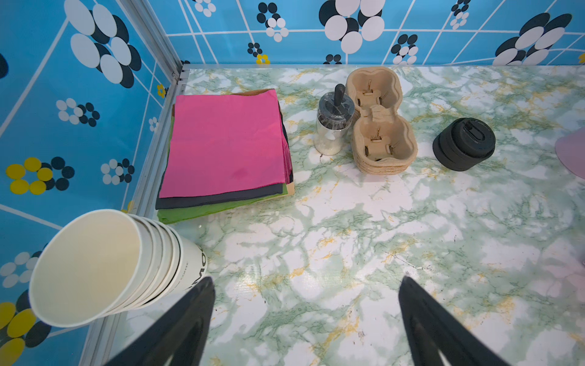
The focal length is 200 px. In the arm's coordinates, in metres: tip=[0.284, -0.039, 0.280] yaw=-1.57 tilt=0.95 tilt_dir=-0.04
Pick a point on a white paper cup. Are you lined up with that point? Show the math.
White paper cup: at (90, 264)
Spot straight below the gripper: (294, 285)
Gap right in the picture ≈ -0.214 m
Gap up in the picture ≈ 0.021 m
Picture right, in the arm's axes = (cos(yaw), sin(yaw)) = (cos(-1.57), sin(-1.57)) = (0.001, -1.000)
Picture up, in the arm's axes = (-sin(yaw), cos(yaw)) = (1.000, 0.001)
Move = gap right * picture right + gap up * picture up = -0.214 * (0.001, -1.000) + 0.021 * (1.000, 0.001) = (0.021, 0.214) m
Goal = tip + move = (0.284, -0.039) + (0.021, 0.214) = (0.305, 0.175) m
Length of the move = sqrt(0.021^2 + 0.214^2) = 0.215 m
Lined up (within 0.02 m)? 0.215 >= 0.02, so no
